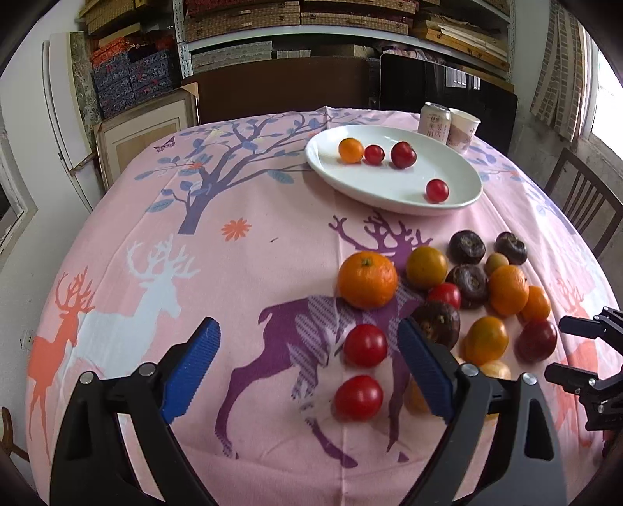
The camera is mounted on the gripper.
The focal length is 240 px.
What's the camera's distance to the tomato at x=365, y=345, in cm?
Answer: roughly 14.0 cm
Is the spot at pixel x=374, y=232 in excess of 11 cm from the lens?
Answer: yes
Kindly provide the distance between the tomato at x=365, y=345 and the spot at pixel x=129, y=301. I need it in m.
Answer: roughly 0.212 m
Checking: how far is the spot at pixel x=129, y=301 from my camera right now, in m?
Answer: roughly 0.181 m
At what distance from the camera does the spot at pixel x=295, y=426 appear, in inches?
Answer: roughly 4.9 in
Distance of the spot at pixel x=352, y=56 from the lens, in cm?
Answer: roughly 84.7 cm
